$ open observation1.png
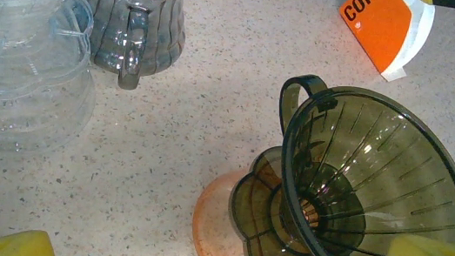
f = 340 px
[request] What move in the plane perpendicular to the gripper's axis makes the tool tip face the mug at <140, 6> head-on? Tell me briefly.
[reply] Approximately 2.4 inches left and 1.5 inches up.
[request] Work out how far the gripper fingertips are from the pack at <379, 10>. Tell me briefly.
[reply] Close to 17.7 inches.
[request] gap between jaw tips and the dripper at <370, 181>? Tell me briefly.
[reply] The dripper at <370, 181> is 5.6 inches away.
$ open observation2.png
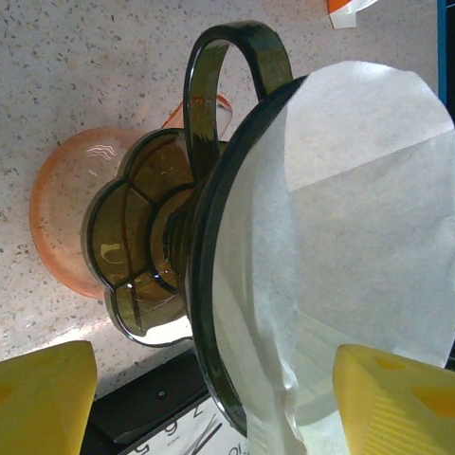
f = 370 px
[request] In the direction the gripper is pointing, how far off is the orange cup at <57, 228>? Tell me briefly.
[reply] 4.7 inches ahead.
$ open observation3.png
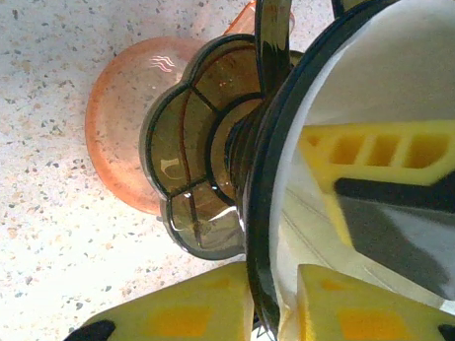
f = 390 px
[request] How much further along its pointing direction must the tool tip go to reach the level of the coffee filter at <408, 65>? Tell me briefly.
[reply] 1.7 inches more.
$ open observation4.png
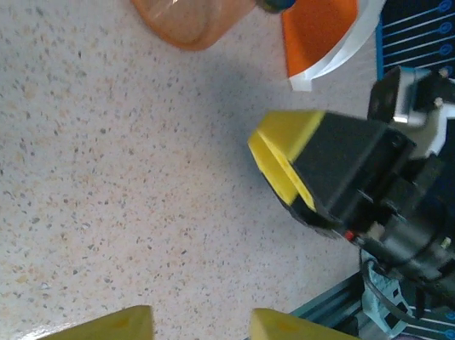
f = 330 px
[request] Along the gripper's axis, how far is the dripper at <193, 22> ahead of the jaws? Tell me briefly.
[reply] 9.4 inches forward.
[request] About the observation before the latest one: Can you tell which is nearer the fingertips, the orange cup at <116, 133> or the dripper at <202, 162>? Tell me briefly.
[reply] That would be the dripper.
